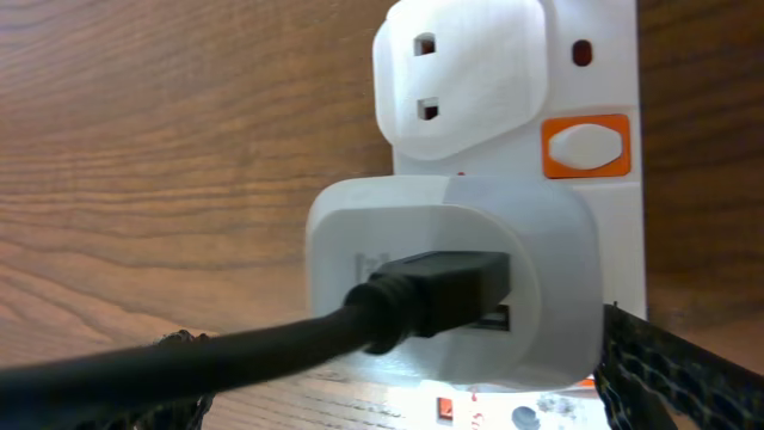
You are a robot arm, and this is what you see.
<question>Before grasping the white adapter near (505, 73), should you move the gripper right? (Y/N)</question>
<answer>Y</answer>
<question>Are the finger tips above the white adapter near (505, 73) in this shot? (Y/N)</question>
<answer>N</answer>
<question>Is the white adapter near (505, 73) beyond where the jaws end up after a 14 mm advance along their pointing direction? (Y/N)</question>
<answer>Y</answer>
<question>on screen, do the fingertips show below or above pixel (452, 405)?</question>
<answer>above</answer>
